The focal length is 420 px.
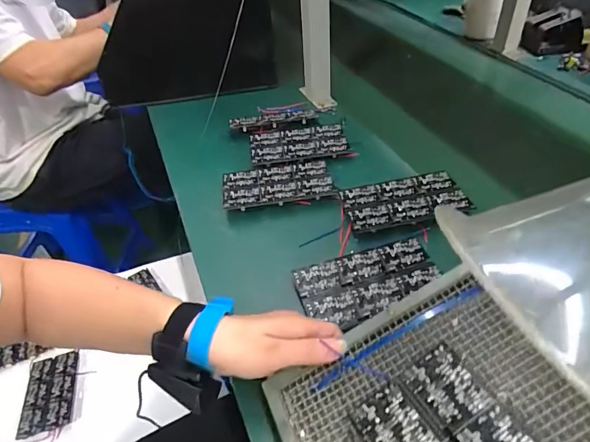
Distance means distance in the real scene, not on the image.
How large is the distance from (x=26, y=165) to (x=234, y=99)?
1.629 feet

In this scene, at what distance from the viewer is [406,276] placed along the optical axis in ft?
1.516

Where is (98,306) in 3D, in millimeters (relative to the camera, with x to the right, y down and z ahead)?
(-184, 80, 393)

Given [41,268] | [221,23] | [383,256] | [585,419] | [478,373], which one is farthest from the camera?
[221,23]

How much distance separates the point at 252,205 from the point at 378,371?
0.973 feet

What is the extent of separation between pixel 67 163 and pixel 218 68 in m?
0.483

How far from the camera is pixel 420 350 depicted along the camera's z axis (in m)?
0.334

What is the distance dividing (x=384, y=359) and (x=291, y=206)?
288 millimetres

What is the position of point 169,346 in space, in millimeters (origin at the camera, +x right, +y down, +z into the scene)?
(-107, 107, 357)

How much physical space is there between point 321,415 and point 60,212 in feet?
3.178

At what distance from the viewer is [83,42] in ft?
2.653

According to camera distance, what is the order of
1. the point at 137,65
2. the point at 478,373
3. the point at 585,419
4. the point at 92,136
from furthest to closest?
the point at 92,136 → the point at 137,65 → the point at 478,373 → the point at 585,419

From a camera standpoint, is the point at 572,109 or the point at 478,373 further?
the point at 572,109

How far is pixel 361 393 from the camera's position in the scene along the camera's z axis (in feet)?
1.093

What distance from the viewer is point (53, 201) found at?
1.052m

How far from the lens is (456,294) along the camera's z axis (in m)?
0.348

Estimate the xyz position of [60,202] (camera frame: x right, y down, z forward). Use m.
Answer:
(-0.590, -0.047, 1.061)

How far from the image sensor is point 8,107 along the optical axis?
876 mm

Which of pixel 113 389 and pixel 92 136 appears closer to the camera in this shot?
pixel 113 389

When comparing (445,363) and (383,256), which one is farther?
(383,256)

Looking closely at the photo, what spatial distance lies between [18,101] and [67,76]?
180 mm

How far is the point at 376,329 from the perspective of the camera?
0.357 meters

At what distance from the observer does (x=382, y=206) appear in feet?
1.787
